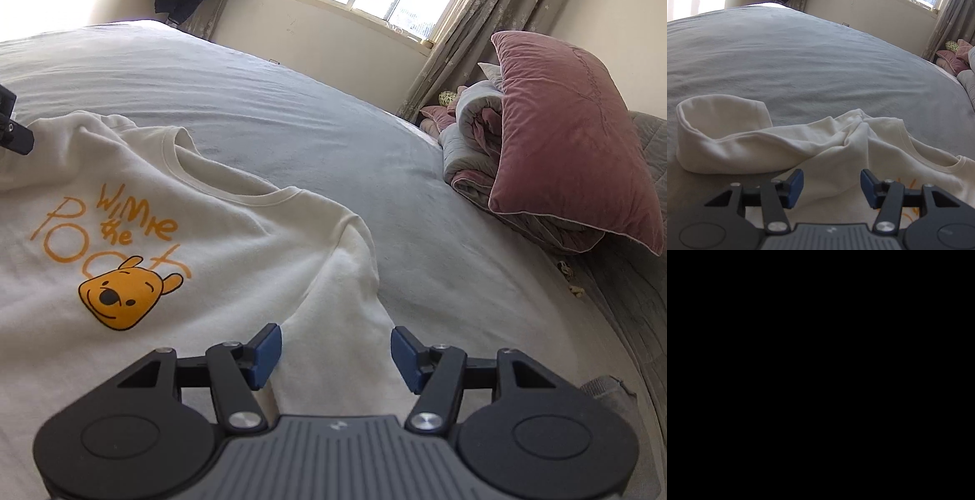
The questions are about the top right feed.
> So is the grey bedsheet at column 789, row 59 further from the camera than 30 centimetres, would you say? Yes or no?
Yes.
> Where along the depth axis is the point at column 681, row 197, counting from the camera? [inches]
5.3
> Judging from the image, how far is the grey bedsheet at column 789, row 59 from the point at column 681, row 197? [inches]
14.8
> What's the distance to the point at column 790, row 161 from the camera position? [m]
0.180
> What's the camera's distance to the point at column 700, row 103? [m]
0.173
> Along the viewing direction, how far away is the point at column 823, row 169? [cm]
17.4
